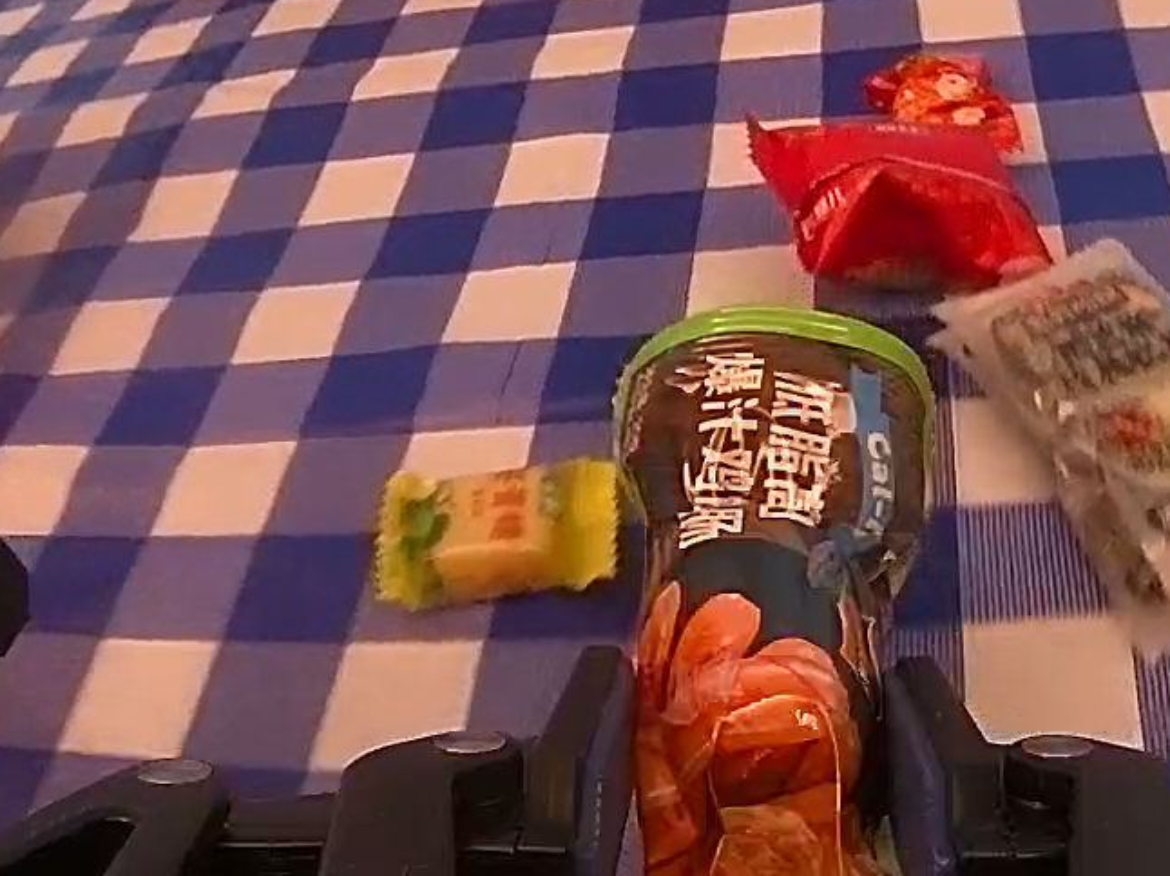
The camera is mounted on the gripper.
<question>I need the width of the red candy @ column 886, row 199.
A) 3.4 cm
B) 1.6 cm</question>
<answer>A)</answer>
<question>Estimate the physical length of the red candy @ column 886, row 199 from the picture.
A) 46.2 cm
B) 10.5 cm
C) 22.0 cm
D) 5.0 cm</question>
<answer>D)</answer>
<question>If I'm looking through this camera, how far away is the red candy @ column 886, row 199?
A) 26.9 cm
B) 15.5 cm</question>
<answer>A)</answer>
